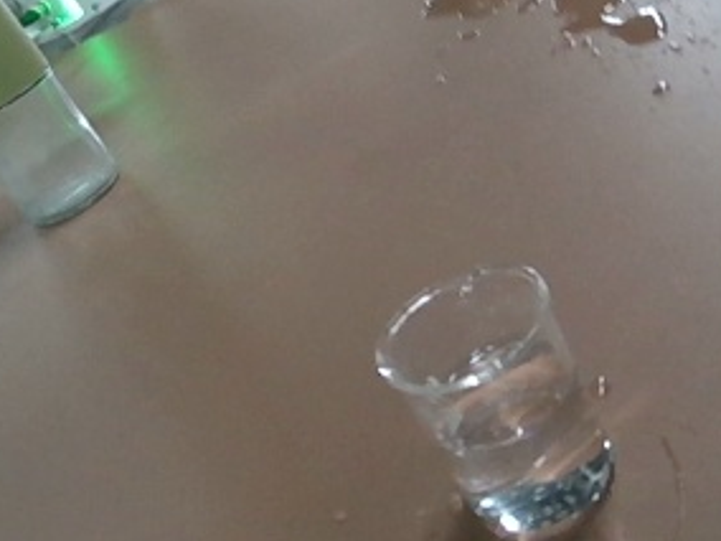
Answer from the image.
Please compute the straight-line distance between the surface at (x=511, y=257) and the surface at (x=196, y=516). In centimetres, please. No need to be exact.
15 centimeters

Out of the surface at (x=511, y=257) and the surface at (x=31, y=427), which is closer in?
the surface at (x=511, y=257)

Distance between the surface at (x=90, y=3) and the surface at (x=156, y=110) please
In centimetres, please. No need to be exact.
47 centimeters

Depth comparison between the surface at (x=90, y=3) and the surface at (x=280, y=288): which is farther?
the surface at (x=90, y=3)

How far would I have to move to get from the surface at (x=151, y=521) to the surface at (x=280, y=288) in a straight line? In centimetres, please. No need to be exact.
13 centimeters

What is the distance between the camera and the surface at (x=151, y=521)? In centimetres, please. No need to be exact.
36 centimeters

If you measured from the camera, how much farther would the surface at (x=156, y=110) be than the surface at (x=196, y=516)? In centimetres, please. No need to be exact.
43 centimeters

